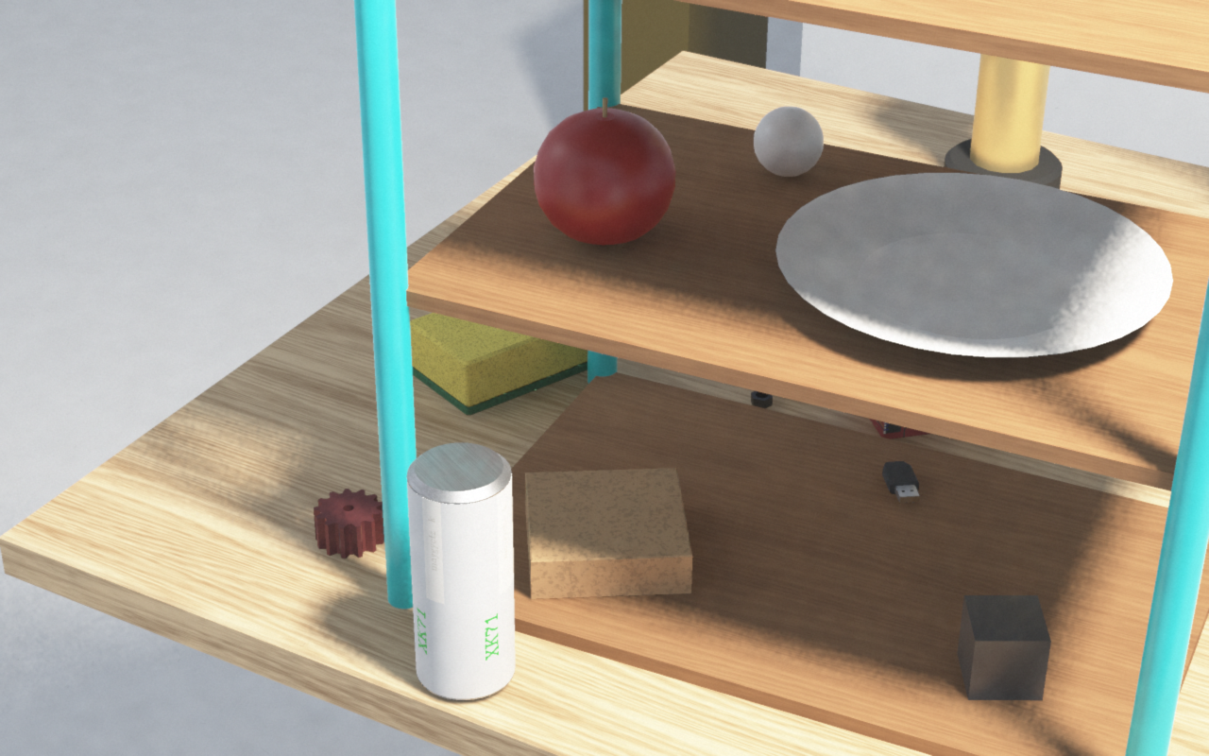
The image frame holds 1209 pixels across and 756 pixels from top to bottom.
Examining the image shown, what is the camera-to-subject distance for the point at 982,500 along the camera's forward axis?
1.274 m

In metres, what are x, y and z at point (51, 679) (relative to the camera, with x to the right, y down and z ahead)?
(-0.658, 0.359, 2.529)

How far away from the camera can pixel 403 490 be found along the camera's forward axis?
1.153 metres

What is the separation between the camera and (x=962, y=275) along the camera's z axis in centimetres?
110.5

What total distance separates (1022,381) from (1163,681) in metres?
0.156

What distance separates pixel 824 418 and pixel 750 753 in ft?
1.086

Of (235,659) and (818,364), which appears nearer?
(818,364)

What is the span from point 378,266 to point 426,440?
27.8cm

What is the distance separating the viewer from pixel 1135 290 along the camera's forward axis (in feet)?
3.514

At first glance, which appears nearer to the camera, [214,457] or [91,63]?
[214,457]

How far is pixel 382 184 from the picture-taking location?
1058 millimetres

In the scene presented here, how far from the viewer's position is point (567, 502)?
48.11 inches

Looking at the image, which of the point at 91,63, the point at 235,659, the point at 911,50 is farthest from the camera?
the point at 91,63

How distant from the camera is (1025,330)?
3.466 ft

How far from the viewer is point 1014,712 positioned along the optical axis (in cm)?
110.7

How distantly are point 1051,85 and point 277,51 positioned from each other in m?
2.030

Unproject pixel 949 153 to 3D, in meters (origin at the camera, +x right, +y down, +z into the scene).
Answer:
(0.265, -0.173, 1.634)
